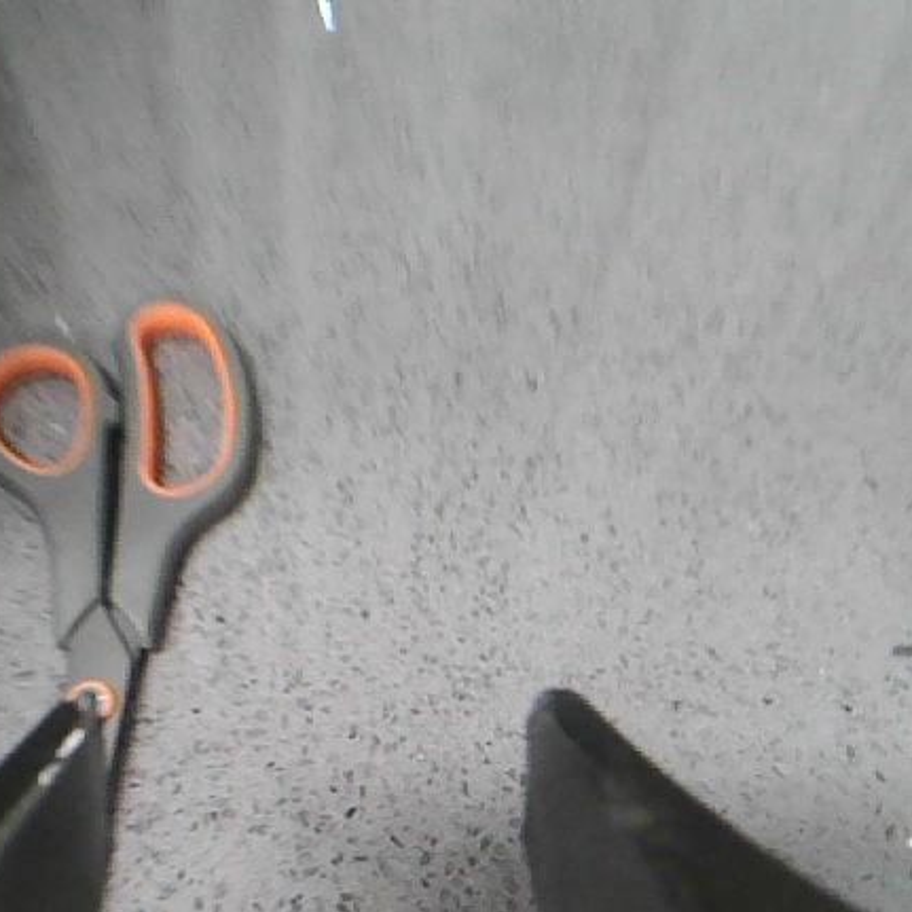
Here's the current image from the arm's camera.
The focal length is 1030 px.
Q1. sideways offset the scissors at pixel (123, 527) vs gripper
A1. From here, 4.6 centimetres to the left.

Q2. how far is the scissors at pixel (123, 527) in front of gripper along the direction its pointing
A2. 13.6 centimetres ahead.

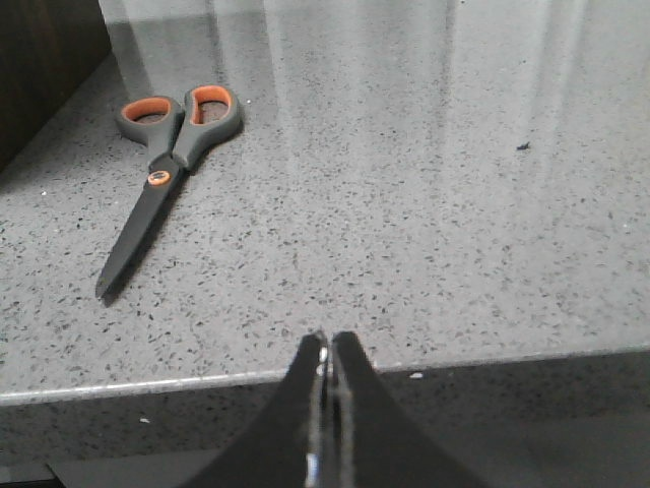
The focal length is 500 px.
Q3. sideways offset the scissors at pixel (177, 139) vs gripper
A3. From here, 8.5 centimetres to the left.

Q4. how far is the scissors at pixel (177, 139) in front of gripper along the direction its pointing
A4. 19.1 centimetres ahead.

